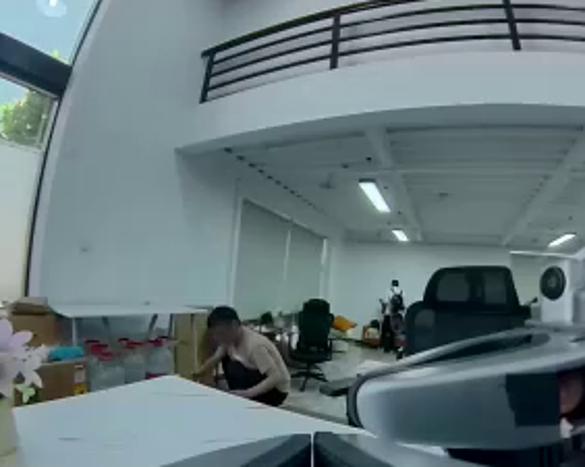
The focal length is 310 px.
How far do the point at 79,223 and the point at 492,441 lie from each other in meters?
2.763

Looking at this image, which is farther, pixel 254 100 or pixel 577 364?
pixel 254 100

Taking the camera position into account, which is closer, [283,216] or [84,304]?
[84,304]

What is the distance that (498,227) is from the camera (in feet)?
13.726

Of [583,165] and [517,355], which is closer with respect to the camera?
[517,355]

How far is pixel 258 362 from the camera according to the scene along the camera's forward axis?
1994 mm

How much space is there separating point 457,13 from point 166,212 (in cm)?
312.1

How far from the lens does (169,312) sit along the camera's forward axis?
2254 millimetres

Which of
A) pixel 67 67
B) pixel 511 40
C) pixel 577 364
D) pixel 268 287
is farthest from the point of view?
pixel 268 287

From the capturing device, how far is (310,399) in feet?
10.080

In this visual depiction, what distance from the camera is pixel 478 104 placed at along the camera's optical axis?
1.939m

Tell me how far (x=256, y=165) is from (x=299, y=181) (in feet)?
2.182

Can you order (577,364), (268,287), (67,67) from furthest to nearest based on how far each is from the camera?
(268,287)
(67,67)
(577,364)

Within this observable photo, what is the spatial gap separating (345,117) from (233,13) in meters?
2.353

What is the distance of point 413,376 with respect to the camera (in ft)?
0.317

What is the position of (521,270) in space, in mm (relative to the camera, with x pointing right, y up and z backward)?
(3555, -470, -4152)

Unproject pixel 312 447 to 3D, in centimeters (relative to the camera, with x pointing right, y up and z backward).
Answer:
(0.6, -7.1, -8.9)

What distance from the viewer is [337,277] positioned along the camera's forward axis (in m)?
4.976

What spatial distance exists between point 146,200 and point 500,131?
327.2cm

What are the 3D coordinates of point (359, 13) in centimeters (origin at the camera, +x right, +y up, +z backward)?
(59.1, 207.6, -267.1)

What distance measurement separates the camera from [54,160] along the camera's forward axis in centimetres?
209.0

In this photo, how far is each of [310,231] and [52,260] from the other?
3.678 metres

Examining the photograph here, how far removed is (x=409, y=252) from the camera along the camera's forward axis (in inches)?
180.24
